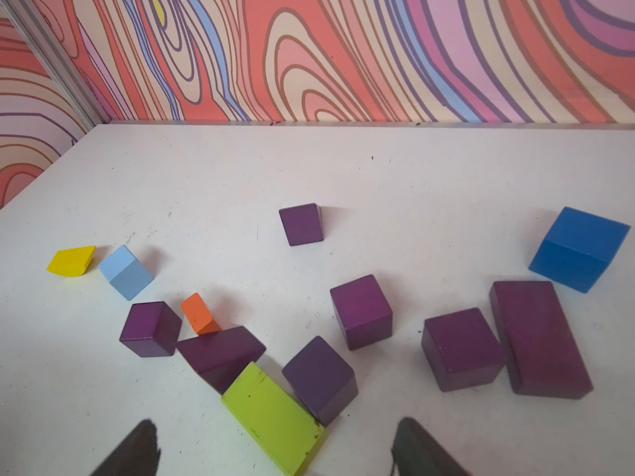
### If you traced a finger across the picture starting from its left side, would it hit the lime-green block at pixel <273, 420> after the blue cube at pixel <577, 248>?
no

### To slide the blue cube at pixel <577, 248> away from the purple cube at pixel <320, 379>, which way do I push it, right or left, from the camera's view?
right

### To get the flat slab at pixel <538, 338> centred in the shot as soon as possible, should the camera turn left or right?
right

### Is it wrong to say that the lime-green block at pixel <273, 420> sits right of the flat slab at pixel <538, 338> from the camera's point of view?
yes

